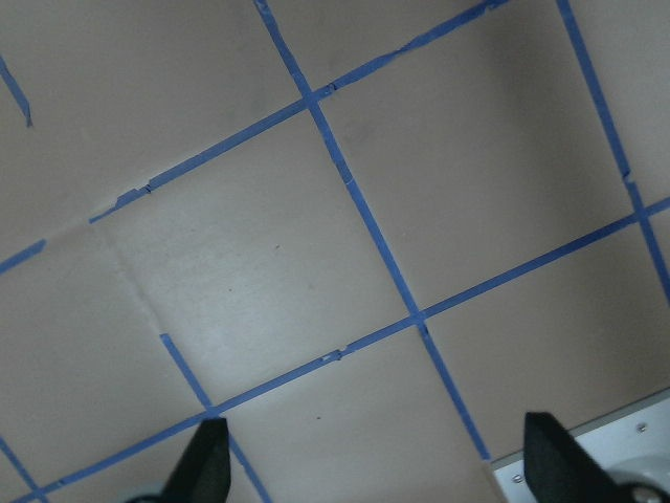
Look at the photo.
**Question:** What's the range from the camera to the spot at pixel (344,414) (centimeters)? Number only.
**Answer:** 52.4

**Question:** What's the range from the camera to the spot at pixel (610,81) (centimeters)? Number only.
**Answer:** 43.8

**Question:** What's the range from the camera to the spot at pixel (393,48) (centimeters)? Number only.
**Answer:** 43.6

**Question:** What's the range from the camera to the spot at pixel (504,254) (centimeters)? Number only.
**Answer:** 47.8

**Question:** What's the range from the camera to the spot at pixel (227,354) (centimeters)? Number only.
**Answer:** 51.0

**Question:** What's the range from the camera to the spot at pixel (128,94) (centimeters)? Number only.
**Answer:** 45.1

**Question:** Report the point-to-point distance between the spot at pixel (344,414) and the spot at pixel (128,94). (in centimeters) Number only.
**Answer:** 38.8

